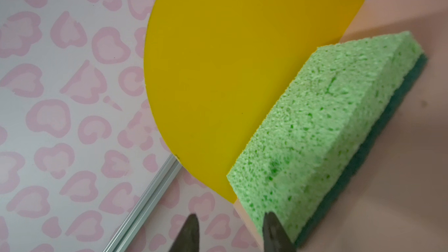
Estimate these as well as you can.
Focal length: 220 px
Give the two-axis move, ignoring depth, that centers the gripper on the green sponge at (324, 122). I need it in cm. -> To aim the arm at the green sponge at (324, 122), jog it 5.1 centimeters to the right and 2.6 centimeters up.
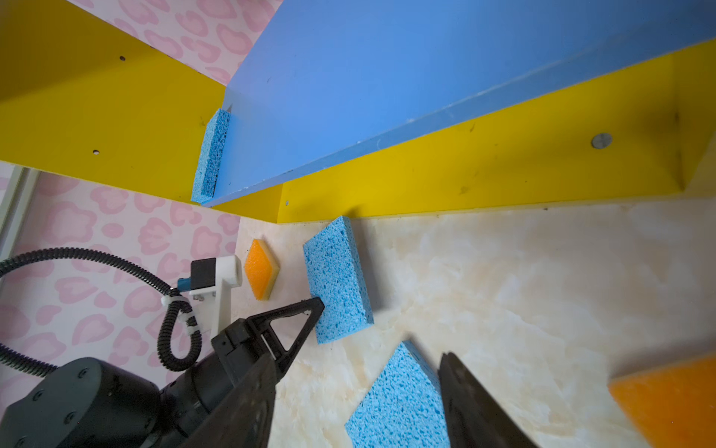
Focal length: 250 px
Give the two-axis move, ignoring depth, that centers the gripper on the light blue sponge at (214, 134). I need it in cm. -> To aim the arm at the light blue sponge at (214, 134), jog it 19.4 centimeters to the left and 3.5 centimeters up.
